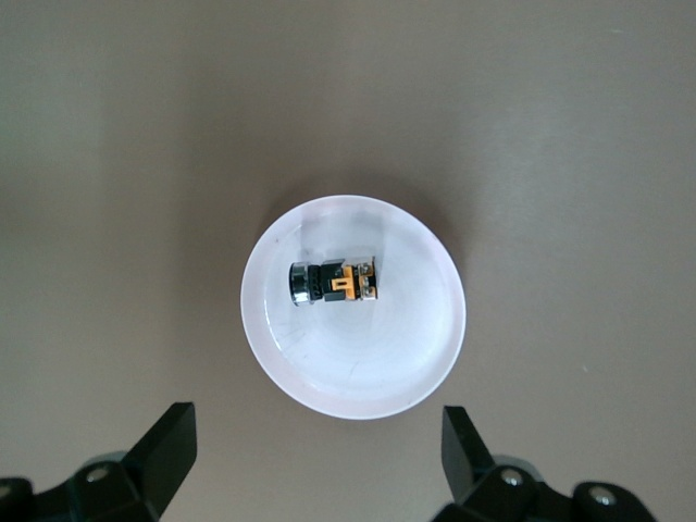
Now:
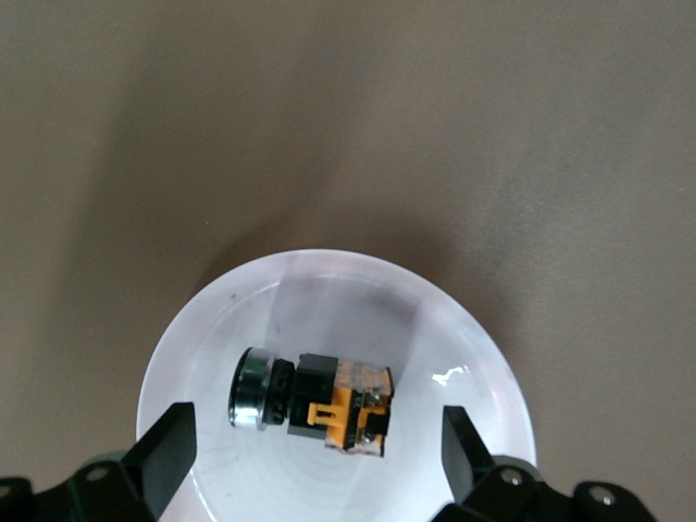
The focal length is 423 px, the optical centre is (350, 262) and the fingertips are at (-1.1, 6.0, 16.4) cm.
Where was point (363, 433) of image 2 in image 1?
[364, 289]
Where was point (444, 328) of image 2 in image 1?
[399, 225]
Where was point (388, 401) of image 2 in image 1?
[373, 268]
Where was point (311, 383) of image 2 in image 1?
[330, 270]
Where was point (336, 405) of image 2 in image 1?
[346, 277]
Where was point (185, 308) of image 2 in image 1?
[251, 256]
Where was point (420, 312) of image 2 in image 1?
[384, 220]
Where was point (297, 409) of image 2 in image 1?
[326, 284]
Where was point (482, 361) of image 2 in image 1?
[423, 237]
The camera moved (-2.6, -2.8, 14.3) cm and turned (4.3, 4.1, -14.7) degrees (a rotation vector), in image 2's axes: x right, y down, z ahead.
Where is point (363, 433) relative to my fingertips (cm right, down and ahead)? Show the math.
In image 1: (364, 289)
Lens distortion: small
Without the rotation = (364, 289) rotated by (-4.3, -4.1, 14.7) degrees = (323, 320)
Parallax in y = 320 - 433 = -113 px
Pixels from centre = 320 - 262 = 58 px
Depth = (focal length · move down - pixels from centre · move ahead) / parallax = (423 · (-2.8) - 58 · 14.3) / (-113) = (-1184.4 - 829.4) / (-113) = -2013.8 / (-113) = 17.8 cm
Right of the camera = (x - centre x) · depth / focal length = (363 - 350) · 17.8 / 423 = 0.5 cm
Down from the camera = (y - centre y) · depth / focal length = (433 - 262) · 17.8 / 423 = 7.2 cm
From the fingertips = (right, down, depth) - fingertips = (0.5, 7.2, 17.8) - (-1.1, 6.0, 16.4) = (1.6, 1.2, 1.4) cm
Between the fingers? maybe
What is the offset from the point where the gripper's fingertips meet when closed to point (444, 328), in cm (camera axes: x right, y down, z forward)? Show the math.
In image 1: (399, 225)
Lens distortion: small
Without the rotation = (399, 225) rotated by (-4.3, -4.1, 14.7) degrees = (372, 266)
Parallax in x = 372 - 444 = -72 px
Pixels from centre = 372 - 350 = 22 px
Depth = (focal length · move right - pixels from centre · move ahead) / parallax = (423 · (-2.6) - 22 · 14.3) / (-72) = (-1099.8 - 314.6) / (-72) = -1414.4 / (-72) = 19.6 cm
Right of the camera = (x - centre x) · depth / focal length = (444 - 350) · 19.6 / 423 = 4.4 cm
Down from the camera = (y - centre y) · depth / focal length = (328 - 262) · 19.6 / 423 = 3.1 cm
From the fingertips = (right, down, depth) - fingertips = (4.4, 3.1, 19.6) - (-1.1, 6.0, 16.4) = (5.5, -2.9, 3.2) cm
Between the fingers? no
